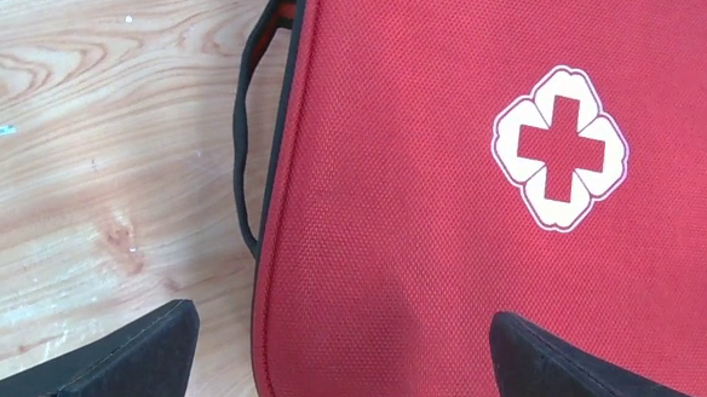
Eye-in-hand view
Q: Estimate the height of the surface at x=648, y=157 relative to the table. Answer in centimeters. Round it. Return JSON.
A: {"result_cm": 9}
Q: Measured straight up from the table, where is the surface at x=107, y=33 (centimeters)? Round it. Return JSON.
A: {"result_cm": 0}
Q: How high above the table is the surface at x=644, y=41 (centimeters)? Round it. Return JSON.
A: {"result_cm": 9}
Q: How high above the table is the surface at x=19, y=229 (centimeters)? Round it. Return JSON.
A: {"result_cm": 0}
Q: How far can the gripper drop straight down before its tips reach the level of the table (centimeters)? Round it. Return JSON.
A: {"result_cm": 13}
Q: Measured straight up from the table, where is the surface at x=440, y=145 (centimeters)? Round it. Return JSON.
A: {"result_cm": 10}
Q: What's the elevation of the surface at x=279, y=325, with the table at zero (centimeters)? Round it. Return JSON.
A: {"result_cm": 10}
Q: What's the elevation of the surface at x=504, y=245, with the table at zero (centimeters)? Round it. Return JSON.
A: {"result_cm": 10}
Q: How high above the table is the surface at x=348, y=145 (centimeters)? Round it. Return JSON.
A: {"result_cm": 10}
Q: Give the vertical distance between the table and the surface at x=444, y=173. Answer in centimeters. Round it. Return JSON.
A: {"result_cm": 10}
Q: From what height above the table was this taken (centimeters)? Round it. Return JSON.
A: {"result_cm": 28}
